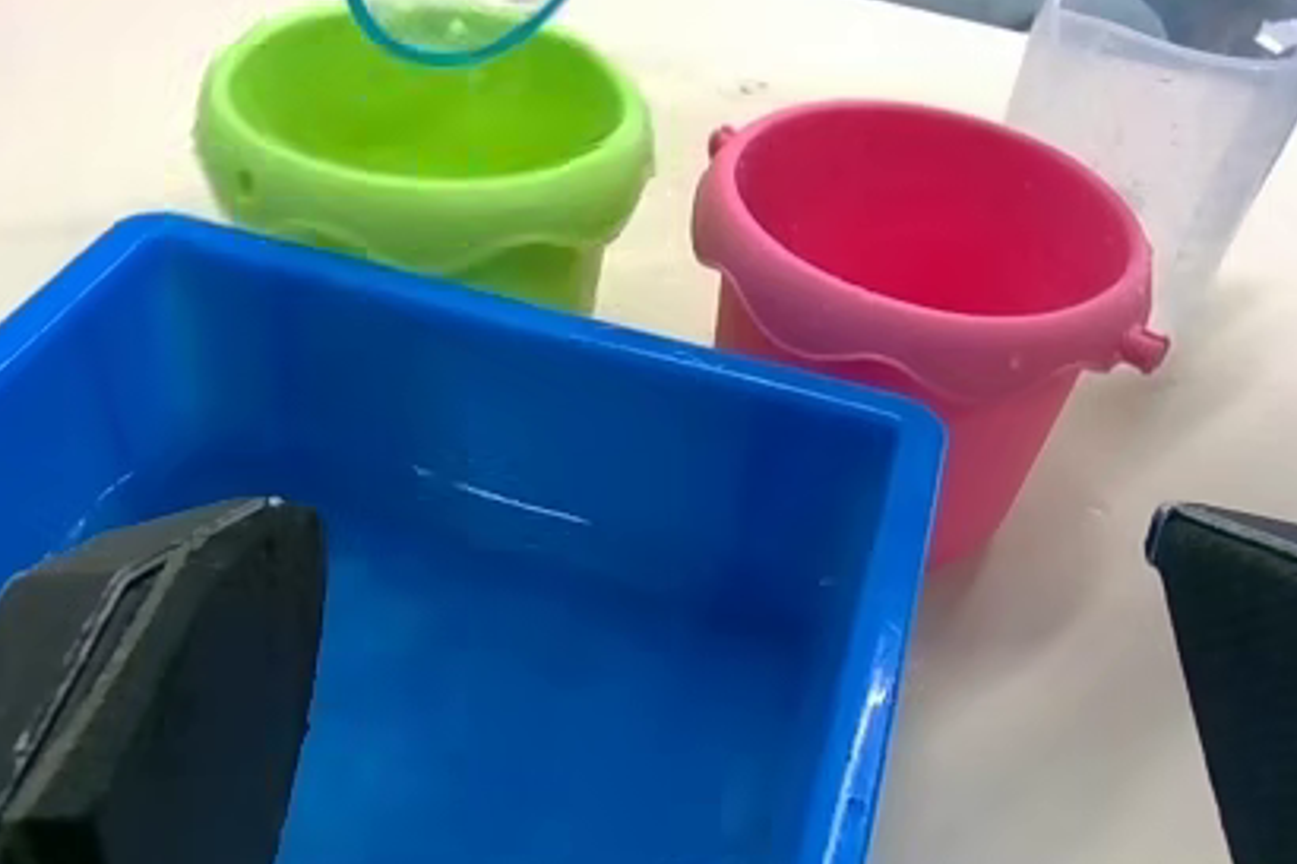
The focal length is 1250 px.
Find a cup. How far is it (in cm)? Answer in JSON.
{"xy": [1172, 90], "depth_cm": 36.8}
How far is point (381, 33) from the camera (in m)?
0.322
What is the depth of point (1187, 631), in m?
0.096
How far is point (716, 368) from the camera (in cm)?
27.7
